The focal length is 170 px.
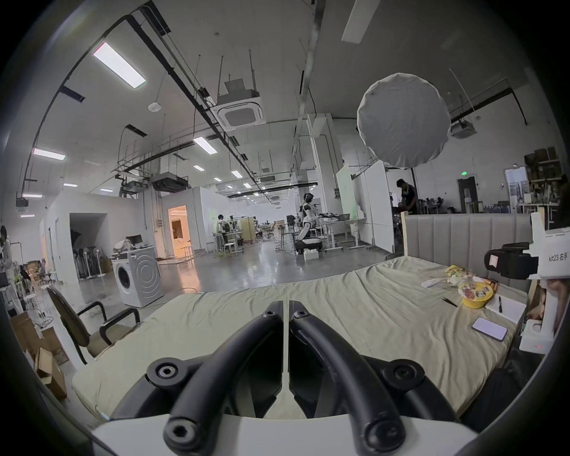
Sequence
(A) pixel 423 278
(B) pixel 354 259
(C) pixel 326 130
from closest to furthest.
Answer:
(A) pixel 423 278, (B) pixel 354 259, (C) pixel 326 130

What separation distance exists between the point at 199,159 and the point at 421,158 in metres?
8.242

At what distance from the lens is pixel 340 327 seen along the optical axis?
0.591 m

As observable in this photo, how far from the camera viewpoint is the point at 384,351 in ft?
1.284

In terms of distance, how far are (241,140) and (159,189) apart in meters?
4.248

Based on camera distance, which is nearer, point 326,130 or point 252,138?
point 326,130

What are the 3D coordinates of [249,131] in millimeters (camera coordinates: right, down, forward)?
(-1558, -4181, 6410)

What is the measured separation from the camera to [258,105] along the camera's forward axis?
9.024ft

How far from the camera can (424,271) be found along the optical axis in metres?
0.841

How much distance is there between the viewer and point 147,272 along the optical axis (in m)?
1.927

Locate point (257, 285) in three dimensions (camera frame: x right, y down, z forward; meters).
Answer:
(-0.451, 0.921, 2.644)

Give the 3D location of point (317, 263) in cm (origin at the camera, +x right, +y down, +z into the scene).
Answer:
(64.7, 70.6, 333.1)

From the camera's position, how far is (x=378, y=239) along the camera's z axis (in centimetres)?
331.6

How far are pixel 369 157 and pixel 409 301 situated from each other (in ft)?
25.299

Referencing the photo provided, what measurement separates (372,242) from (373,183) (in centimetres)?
139.2

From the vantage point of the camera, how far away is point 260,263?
4.136 m

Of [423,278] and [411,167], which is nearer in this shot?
[423,278]

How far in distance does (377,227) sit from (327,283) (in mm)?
2800

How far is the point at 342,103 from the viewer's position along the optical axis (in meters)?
5.038

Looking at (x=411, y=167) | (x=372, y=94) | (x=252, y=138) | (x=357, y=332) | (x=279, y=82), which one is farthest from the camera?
(x=252, y=138)

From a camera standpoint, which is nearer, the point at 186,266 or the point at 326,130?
the point at 186,266

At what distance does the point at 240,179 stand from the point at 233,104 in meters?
5.115

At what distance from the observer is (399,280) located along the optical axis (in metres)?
0.847
